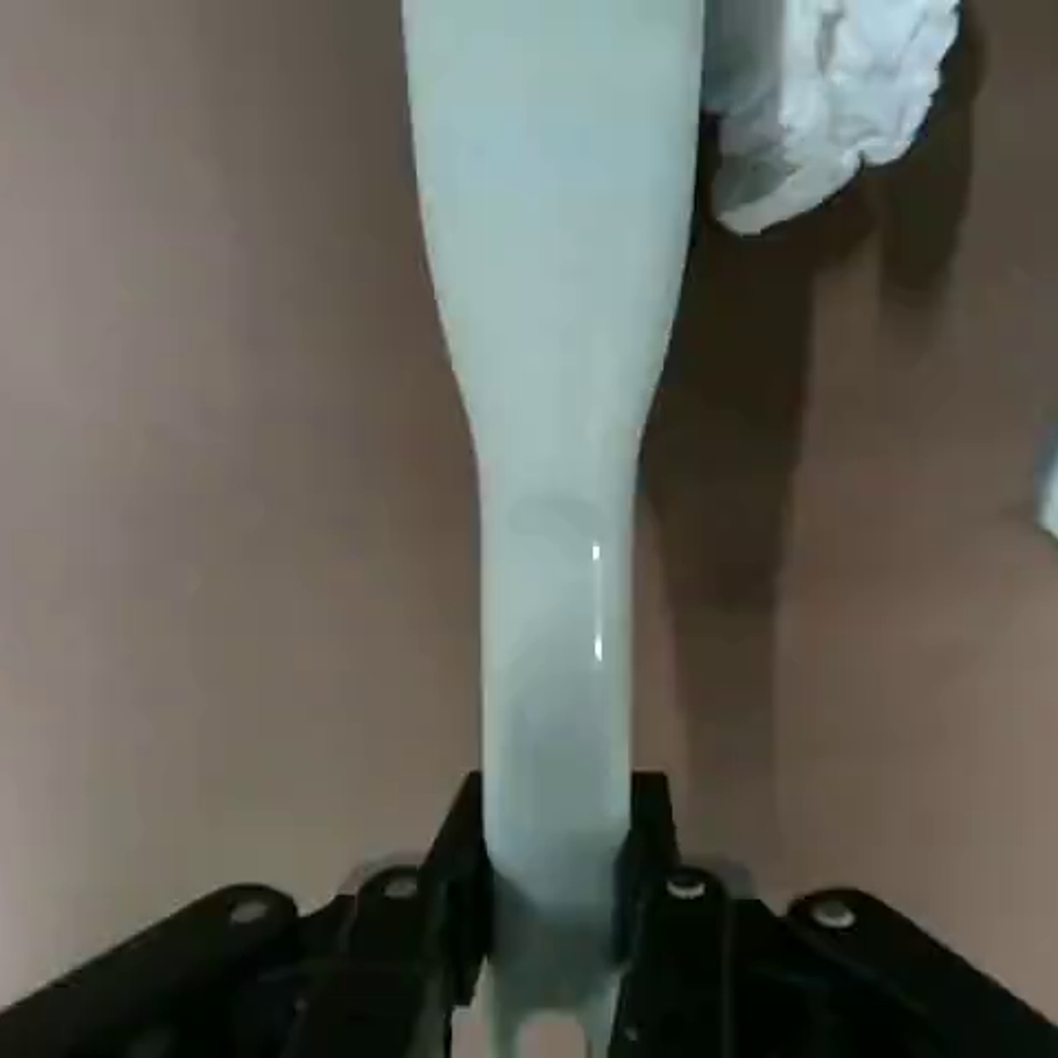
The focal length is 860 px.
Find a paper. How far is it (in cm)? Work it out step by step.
Pixel: (829, 100)
Edge pixels: (717, 117), (924, 117)
Span in pixels = 924 - 717 = 207 px
Physical span: about 3.8 cm
Depth = focal length * physical span / span in pixels = 860 * 3.8 / 207 = 15.8 cm
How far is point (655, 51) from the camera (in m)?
0.12
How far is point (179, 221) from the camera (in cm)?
16.6
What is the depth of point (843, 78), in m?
0.15
